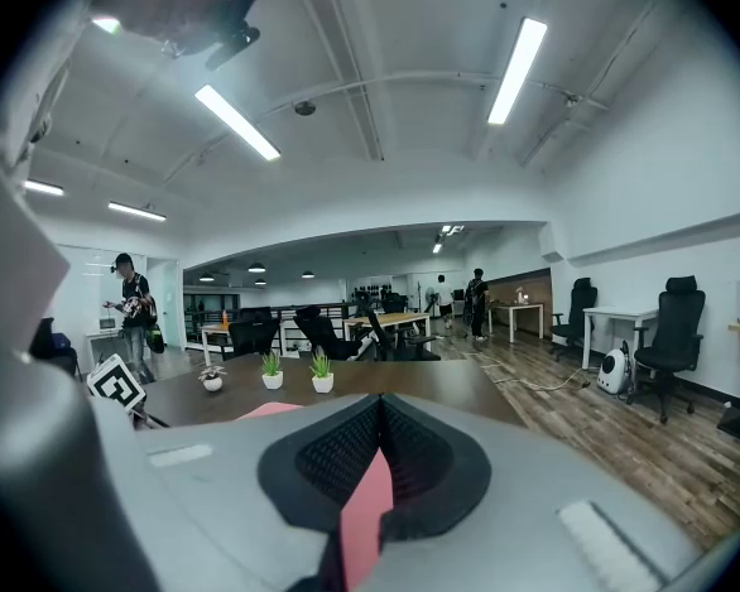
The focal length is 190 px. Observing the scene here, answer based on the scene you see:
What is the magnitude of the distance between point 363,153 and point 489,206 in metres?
2.179

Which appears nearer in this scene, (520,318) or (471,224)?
(471,224)

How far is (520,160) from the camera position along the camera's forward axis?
2.121m

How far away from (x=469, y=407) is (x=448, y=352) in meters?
2.974

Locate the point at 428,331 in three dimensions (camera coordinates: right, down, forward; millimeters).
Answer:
(924, 561, 2885)

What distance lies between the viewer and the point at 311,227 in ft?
9.751

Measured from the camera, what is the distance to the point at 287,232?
3.061 m

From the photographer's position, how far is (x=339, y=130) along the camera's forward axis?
2.221 meters

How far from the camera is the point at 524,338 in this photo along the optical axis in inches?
119.55

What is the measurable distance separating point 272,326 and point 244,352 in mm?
425

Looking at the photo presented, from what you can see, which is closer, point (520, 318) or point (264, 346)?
point (264, 346)

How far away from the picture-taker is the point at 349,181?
281.6cm

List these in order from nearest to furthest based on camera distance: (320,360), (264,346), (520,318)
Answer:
(320,360) → (264,346) → (520,318)

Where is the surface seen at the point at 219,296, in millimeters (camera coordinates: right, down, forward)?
(-4434, -8, 4846)

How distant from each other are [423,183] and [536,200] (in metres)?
1.823

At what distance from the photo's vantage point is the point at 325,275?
4.880 m

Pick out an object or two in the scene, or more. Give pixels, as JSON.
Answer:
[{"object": "pink mat", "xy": [364, 524]}]

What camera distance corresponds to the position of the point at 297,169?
9.716 ft
